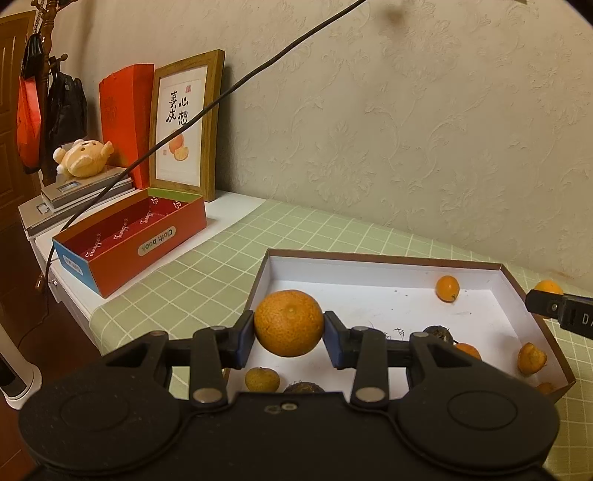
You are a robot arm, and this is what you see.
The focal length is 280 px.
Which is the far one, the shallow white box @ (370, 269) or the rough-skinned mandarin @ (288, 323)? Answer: shallow white box
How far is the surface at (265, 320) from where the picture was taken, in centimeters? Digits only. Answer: 13.4
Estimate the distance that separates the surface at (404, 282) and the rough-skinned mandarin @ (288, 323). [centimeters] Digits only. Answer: 24.9
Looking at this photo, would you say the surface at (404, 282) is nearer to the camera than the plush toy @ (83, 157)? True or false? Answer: True
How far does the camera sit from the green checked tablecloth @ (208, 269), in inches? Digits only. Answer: 14.6
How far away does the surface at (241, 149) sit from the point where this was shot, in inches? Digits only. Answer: 23.3
